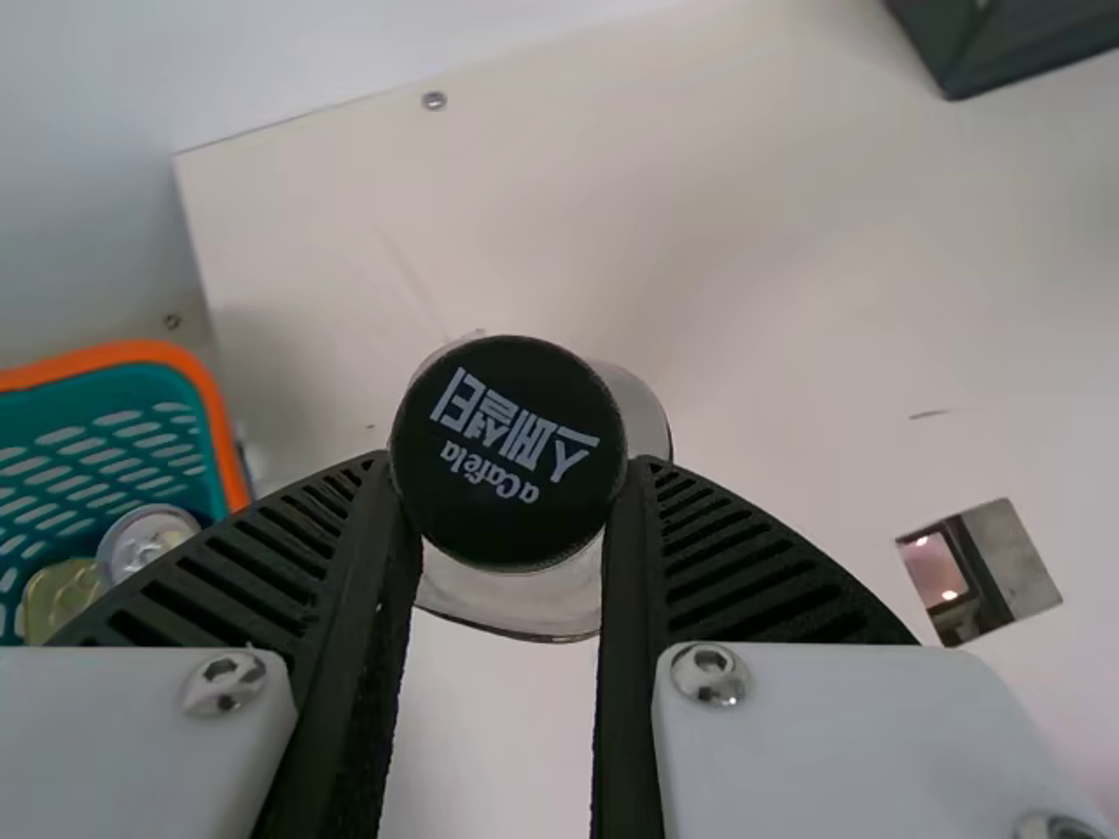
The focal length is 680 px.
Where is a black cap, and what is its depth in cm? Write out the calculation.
Position in the image: (507, 444)
Endpoints: (390, 453), (625, 453)
Apparent span = 625 − 390 = 235 px
Actual span ≈ 3.7 cm
Distance from the camera = focal length × actual span / apparent span = 680 × 3.7 / 235 = 10.7 cm
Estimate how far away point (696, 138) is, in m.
0.435
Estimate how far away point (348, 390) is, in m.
0.387
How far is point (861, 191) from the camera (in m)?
0.424
